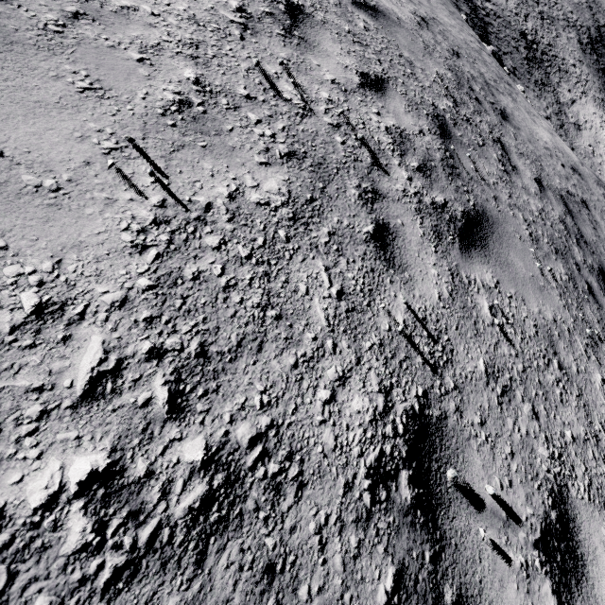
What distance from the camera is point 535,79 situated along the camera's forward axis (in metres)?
36.6

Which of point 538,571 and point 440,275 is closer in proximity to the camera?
point 538,571

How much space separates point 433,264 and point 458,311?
39cm

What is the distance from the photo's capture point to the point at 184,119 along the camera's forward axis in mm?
1649

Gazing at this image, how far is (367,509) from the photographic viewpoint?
122 centimetres

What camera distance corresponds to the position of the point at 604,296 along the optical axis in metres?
4.57

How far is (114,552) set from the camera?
820 mm

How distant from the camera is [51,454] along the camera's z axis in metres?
0.84

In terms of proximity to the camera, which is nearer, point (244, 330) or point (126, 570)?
point (126, 570)

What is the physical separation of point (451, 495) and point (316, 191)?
72.0 inches

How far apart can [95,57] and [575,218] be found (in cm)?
781

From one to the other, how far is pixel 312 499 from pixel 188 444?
1.66 ft

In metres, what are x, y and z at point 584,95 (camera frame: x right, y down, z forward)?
(41.04, -30.18, 44.00)

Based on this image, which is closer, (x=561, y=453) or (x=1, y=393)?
(x=1, y=393)

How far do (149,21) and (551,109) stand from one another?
50330 mm

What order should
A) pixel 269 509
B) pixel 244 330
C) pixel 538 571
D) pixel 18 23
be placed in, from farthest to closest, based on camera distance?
pixel 538 571
pixel 18 23
pixel 244 330
pixel 269 509

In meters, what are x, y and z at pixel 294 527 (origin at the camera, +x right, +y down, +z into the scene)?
(-0.03, 0.79, 1.06)

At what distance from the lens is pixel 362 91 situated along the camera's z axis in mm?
3057

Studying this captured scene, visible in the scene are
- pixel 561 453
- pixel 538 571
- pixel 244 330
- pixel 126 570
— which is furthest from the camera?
pixel 561 453

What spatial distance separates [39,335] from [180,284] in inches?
18.4

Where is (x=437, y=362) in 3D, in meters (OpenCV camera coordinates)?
(0.80, 0.36, 1.81)

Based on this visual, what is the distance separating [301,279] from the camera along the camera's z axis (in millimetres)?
1562

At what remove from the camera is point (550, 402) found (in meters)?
2.25
